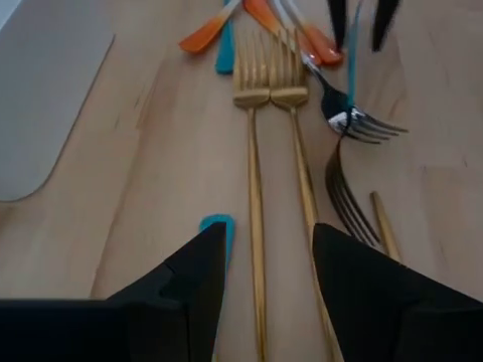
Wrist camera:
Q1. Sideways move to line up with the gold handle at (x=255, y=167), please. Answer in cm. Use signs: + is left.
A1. +0.4

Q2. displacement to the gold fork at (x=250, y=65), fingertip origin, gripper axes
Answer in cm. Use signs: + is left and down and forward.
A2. +0.7, -5.5, +17.1

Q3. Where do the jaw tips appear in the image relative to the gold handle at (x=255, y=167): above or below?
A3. below

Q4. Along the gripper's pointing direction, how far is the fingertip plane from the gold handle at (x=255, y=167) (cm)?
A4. 10.2

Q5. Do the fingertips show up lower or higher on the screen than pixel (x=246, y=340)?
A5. higher

